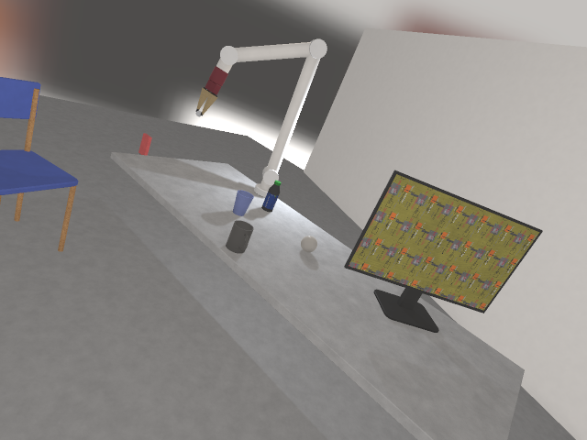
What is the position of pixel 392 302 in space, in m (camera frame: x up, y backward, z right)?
(-0.299, -1.335, 0.359)

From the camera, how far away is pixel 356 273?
1460mm

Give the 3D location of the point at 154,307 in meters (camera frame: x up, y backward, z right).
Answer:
(-0.487, -2.035, -0.773)

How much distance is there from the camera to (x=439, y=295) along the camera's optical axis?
131.0 centimetres

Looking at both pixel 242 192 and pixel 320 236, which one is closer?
pixel 242 192

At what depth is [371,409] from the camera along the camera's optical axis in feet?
6.553

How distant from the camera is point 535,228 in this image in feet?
4.047

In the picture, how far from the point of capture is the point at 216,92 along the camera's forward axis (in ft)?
5.434

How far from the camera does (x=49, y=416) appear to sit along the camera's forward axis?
4.352ft

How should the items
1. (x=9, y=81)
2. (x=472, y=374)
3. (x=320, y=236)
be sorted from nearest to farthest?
(x=472, y=374) → (x=320, y=236) → (x=9, y=81)

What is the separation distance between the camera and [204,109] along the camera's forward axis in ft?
5.477

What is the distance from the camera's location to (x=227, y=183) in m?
1.816

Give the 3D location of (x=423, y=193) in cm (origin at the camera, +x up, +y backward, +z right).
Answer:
(8.2, -114.7, 40.7)

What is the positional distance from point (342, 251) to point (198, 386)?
912mm

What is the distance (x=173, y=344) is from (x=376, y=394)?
1.274m

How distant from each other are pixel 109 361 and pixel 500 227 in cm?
167.0

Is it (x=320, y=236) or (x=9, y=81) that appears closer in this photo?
(x=320, y=236)

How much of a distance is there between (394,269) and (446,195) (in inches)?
11.72

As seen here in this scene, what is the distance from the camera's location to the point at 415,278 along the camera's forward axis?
127.1cm

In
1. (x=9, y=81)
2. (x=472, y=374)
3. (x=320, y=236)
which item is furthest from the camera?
(x=9, y=81)

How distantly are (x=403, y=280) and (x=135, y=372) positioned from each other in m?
1.231

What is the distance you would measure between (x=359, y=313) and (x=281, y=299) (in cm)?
28.2

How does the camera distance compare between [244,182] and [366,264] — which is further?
[244,182]
